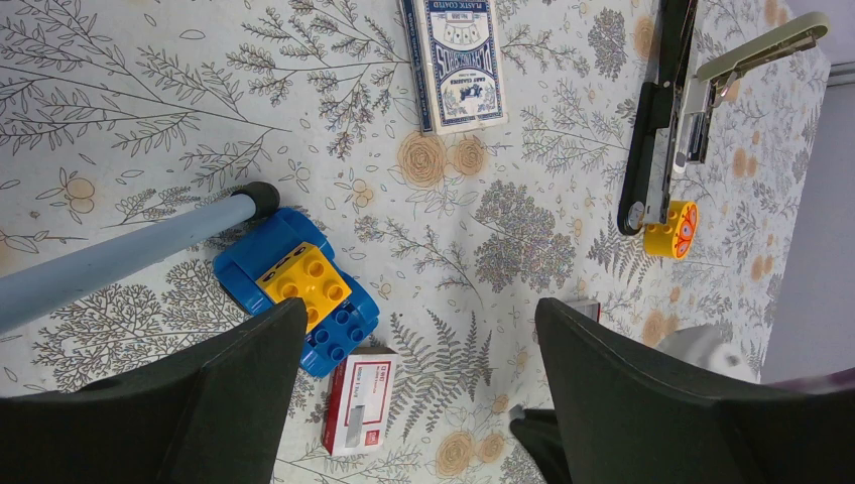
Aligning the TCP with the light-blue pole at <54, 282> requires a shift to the left.
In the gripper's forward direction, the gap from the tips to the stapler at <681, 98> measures two hundred ninety-nine millimetres.
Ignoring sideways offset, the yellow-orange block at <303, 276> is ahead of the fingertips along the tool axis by forty millimetres.
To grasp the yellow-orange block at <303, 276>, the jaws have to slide left.
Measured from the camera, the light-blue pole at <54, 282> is one hundred sixteen millimetres away.
